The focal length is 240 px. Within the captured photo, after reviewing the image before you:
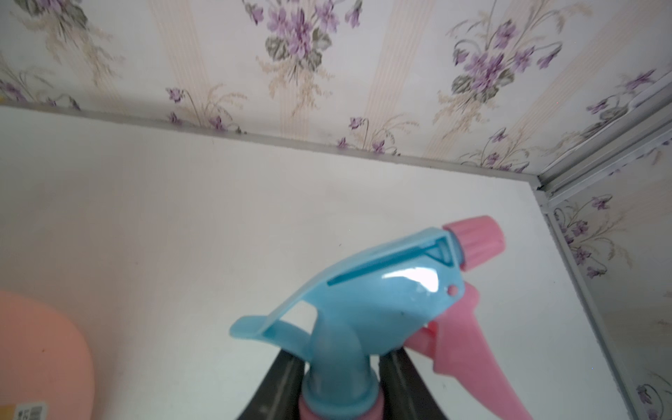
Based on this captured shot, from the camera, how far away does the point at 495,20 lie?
238 mm

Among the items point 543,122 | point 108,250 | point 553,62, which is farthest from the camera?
point 543,122

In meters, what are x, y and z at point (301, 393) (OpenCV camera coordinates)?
(-0.011, 0.053, 0.072)

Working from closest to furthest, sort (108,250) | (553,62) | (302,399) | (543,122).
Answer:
(302,399) < (108,250) < (553,62) < (543,122)

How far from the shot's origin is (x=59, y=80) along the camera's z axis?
0.290 meters

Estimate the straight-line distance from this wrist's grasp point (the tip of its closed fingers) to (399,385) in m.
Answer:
0.033

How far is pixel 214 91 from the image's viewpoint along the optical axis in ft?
0.971

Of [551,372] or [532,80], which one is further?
[532,80]

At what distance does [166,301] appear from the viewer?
210 mm

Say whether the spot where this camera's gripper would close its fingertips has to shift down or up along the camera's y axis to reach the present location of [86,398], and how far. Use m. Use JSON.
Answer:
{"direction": "down", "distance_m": 0.067}

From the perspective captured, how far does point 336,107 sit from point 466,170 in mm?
232

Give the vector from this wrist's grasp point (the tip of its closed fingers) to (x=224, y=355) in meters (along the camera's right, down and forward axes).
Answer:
(-0.097, 0.066, 0.104)

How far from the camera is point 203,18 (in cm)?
23.7

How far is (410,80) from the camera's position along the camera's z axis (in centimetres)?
28.8

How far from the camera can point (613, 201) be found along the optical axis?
338 millimetres

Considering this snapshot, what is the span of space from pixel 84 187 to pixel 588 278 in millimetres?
665

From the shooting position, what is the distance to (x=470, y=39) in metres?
0.252

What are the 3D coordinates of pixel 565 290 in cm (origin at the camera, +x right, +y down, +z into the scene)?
(27.5, 9.3, 28.6)

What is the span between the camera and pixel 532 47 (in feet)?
0.844

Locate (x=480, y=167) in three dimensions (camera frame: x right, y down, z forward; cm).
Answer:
(23.8, -6.3, 39.5)

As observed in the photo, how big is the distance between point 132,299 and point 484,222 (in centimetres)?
27.2

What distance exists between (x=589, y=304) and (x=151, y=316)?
1.806ft

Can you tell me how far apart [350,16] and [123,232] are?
0.300m

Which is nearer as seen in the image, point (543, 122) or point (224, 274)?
point (224, 274)

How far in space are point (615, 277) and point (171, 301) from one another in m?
0.551

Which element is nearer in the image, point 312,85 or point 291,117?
point 312,85

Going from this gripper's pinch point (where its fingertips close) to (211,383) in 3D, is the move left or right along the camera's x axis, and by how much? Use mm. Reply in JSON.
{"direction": "left", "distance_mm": 103}
